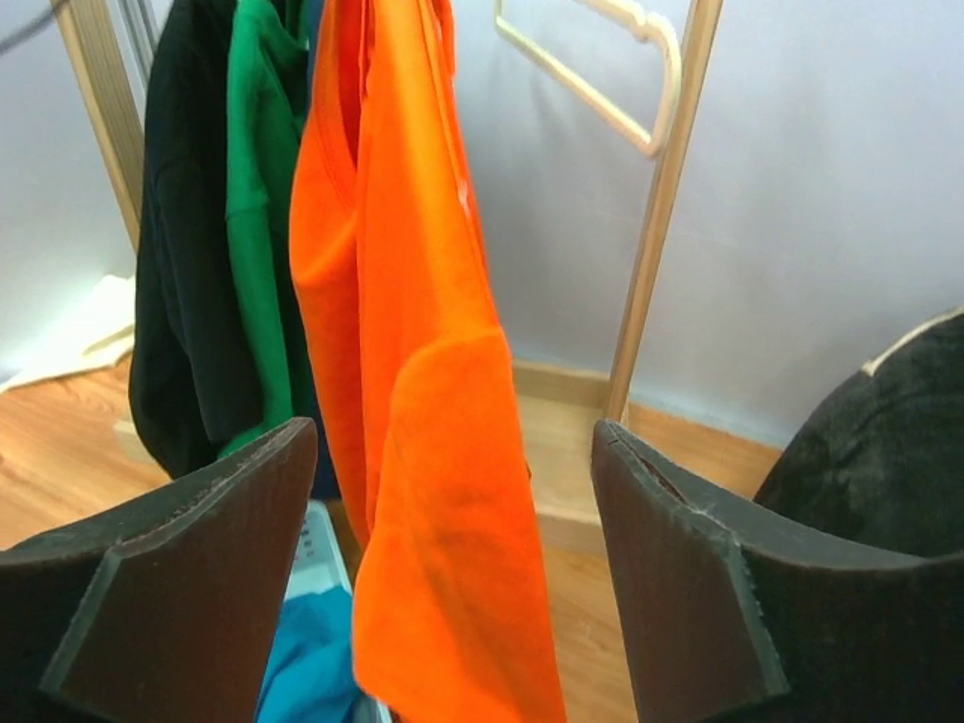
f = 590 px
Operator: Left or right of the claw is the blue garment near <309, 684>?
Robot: Left, no doubt.
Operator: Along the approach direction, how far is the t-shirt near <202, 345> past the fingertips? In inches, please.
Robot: Approximately 6 inches.
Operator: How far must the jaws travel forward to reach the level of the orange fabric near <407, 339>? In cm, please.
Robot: Something like 3 centimetres.
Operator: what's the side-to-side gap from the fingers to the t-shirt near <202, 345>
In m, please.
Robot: About 0.16 metres left, I think.
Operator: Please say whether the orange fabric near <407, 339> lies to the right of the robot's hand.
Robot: no
